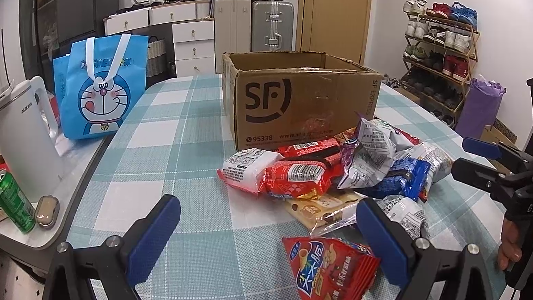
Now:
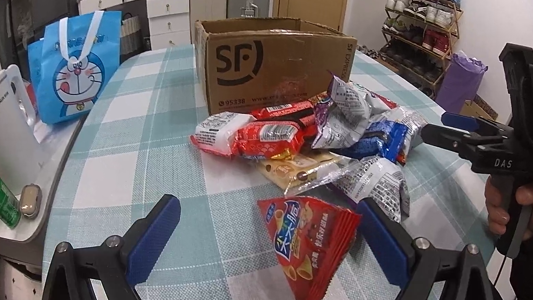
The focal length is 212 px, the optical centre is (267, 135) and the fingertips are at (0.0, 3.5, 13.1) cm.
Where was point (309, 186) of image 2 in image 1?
[334, 226]
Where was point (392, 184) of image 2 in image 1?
[414, 224]
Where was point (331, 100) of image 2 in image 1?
[358, 142]
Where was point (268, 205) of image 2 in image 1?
[292, 244]
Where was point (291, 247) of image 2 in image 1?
[314, 285]
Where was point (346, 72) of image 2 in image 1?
[371, 108]
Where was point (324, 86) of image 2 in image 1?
[350, 124]
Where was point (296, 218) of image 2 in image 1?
[320, 258]
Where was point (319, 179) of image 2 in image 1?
[344, 219]
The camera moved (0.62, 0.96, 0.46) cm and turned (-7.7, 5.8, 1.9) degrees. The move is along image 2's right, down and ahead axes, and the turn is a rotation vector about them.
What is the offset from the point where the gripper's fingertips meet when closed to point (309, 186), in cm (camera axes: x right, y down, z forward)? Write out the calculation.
Match in image 1: (334, 226)
Lens distortion: too large to triangulate
Depth ≈ 14.5 cm
Right of the camera ≈ 3.0 cm
Down from the camera ≈ 3.6 cm
Offset = (right, down, depth) − fingertips = (3.0, 3.6, 14.5) − (0.0, 3.5, 13.1) = (3.0, 0.1, 1.4) cm
Is that point where the fingertips would close? maybe
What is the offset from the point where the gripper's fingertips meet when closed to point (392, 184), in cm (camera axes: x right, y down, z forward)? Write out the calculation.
Match in image 1: (414, 224)
Lens distortion: too large to triangulate
Depth ≈ 13.5 cm
Right of the camera ≈ 9.3 cm
Down from the camera ≈ 3.6 cm
Offset = (right, down, depth) − fingertips = (9.3, 3.6, 13.5) − (0.0, 3.5, 13.1) = (9.3, 0.1, 0.4) cm
Is that point where the fingertips would close? no
